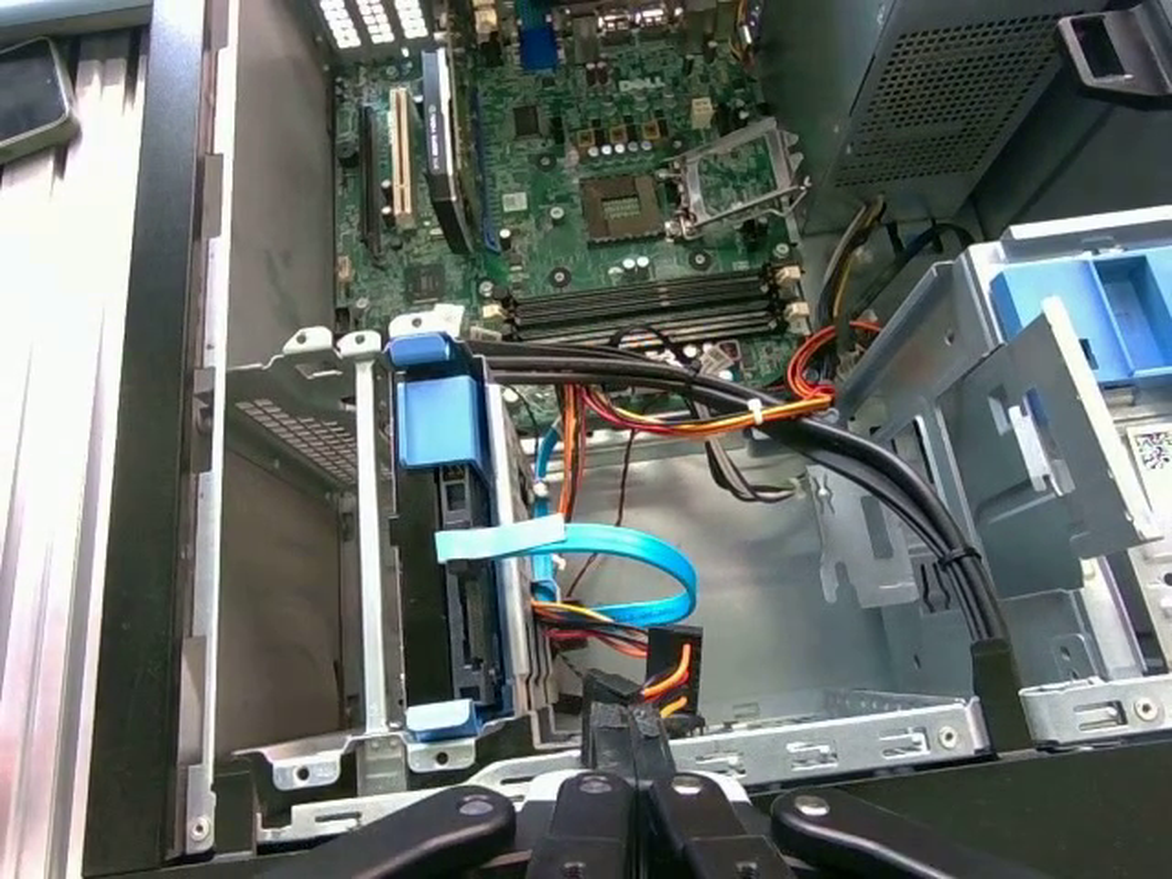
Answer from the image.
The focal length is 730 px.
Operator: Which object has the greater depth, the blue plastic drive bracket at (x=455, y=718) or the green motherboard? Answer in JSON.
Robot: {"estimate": "green motherboard"}
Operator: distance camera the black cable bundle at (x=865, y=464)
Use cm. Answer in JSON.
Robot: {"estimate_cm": 25.1}
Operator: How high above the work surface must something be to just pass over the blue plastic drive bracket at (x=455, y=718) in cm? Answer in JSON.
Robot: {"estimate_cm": 16.4}
